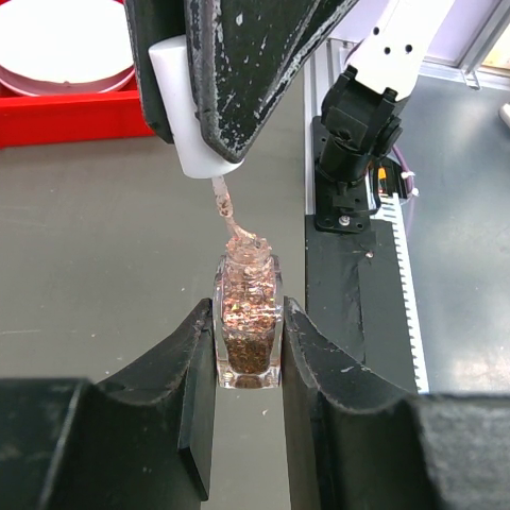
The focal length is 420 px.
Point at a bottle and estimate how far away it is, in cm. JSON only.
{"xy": [247, 292], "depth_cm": 11.8}
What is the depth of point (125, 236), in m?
0.465
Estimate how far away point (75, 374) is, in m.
0.382
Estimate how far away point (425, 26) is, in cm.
37.0
